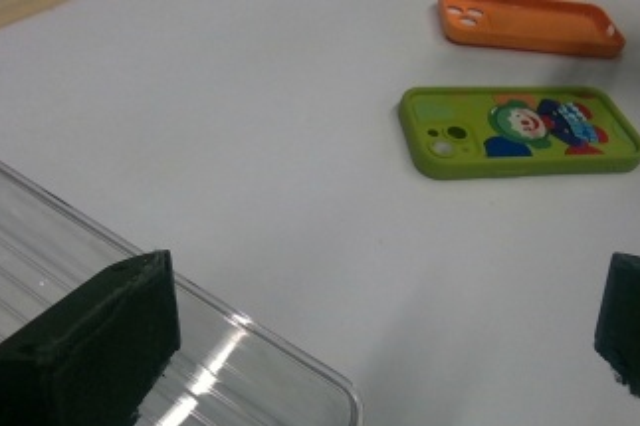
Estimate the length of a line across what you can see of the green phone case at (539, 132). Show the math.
Actual size ≈ 15.1 cm
Opposite edges: (405, 132), (635, 132)
Apparent size = 635 − 405 = 230 px
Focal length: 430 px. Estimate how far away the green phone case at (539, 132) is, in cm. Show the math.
Depth = focal length × actual size / apparent size = 430 × 15.1 / 230 = 28.2 cm
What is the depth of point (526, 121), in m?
0.28
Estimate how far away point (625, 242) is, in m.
0.23
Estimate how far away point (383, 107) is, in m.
0.29
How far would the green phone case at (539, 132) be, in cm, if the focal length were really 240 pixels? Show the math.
Depth = focal length × actual size / apparent size = 240 × 15.1 / 230 = 15.8 cm
